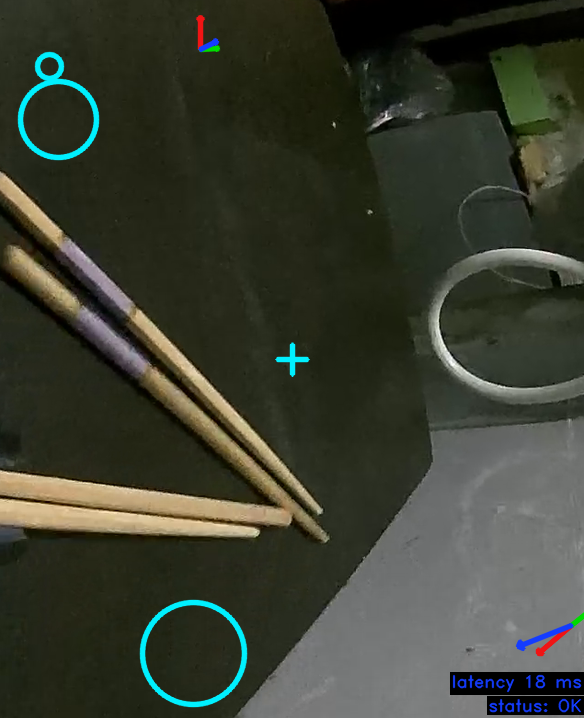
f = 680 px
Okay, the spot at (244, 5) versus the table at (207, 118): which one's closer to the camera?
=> The table at (207, 118).
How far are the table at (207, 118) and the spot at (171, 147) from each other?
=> Approx. 2.1 inches.
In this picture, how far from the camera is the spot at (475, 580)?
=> Approx. 15.7 inches.
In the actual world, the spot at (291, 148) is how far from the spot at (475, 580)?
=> Approx. 11.9 inches.
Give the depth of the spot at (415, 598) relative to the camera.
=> Approx. 15.2 inches.
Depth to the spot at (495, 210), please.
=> Approx. 47.6 inches.
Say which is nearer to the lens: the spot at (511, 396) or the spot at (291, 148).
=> The spot at (291, 148).
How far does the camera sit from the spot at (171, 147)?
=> Approx. 11.6 inches.
